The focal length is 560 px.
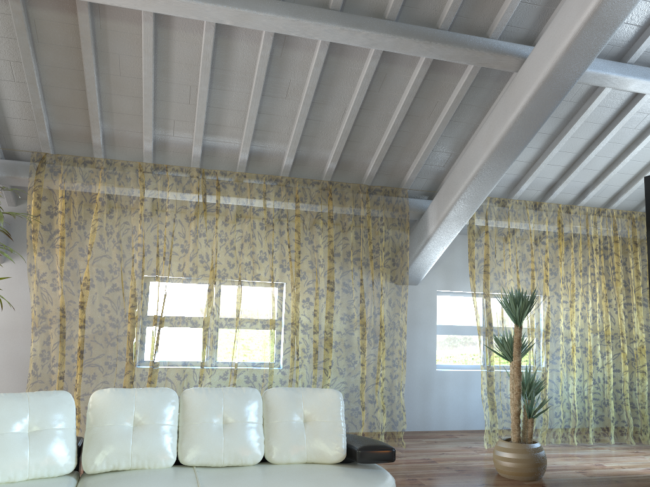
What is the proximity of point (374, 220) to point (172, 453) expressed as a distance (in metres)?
8.92

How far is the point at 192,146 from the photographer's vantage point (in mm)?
5152

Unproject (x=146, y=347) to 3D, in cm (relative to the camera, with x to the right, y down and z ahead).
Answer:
(-333, 194, 1048)

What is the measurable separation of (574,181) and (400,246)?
215 inches

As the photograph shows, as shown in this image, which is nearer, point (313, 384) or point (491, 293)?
point (491, 293)

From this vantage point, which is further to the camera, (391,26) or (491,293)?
(491,293)

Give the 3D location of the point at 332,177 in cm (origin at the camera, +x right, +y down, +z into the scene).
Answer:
(8, -67, 570)

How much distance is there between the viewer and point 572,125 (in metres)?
5.28

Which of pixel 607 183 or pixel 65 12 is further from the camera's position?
pixel 607 183

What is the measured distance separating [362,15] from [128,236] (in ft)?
27.0

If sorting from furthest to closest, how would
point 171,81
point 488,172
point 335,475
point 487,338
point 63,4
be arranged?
point 487,338
point 488,172
point 171,81
point 63,4
point 335,475

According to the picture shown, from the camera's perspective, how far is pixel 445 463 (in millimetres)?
4928

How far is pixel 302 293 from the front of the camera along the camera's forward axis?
11017 mm

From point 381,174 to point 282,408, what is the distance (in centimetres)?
305

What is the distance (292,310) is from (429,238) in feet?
30.7

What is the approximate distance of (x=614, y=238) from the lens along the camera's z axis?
1807 cm

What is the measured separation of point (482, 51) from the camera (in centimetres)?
423

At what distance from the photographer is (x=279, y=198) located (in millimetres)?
11171

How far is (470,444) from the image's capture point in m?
5.77

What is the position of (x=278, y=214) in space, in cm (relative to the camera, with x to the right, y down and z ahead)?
(-93, -60, 1143)

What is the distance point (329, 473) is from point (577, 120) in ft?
13.1

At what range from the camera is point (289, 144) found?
518cm

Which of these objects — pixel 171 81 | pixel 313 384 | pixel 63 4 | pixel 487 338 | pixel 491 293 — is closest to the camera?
pixel 63 4
